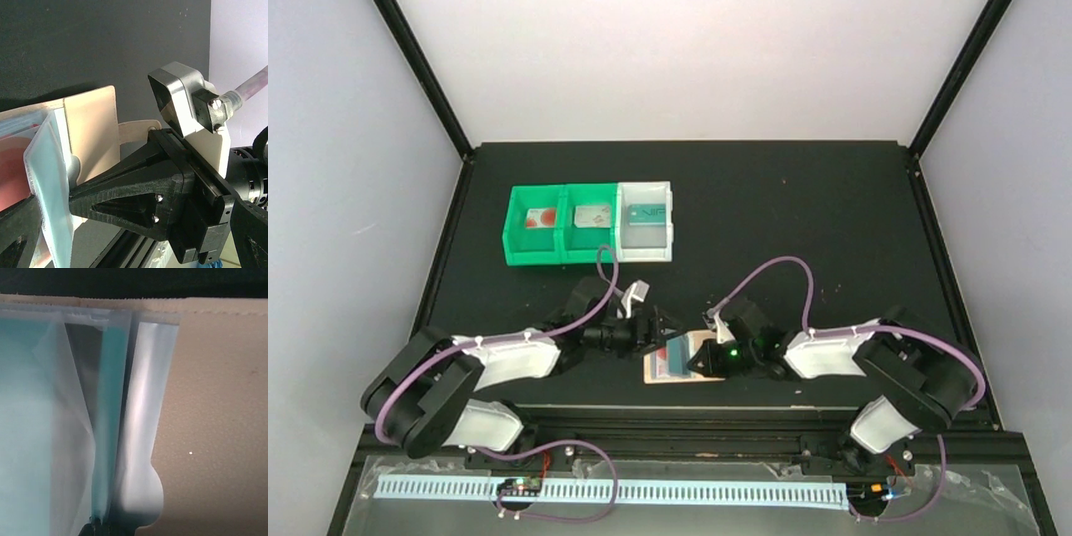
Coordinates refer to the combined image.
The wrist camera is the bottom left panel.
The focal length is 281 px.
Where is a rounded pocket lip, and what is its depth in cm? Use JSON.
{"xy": [146, 504], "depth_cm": 7.9}
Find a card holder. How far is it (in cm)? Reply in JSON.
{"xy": [240, 411], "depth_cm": 5.9}
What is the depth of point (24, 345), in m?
0.078
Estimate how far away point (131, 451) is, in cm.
7.9
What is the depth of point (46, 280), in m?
0.109
